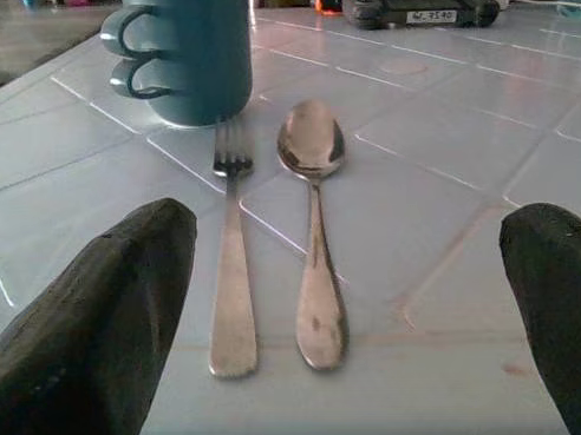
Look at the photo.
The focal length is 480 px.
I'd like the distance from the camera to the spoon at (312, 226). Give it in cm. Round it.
21 centimeters
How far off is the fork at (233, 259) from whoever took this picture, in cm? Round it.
19 centimeters
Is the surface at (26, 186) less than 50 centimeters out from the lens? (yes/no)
yes
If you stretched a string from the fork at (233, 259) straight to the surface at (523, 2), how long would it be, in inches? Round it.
26 inches
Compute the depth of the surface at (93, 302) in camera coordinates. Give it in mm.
66 millimeters
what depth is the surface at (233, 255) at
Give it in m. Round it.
0.19 meters
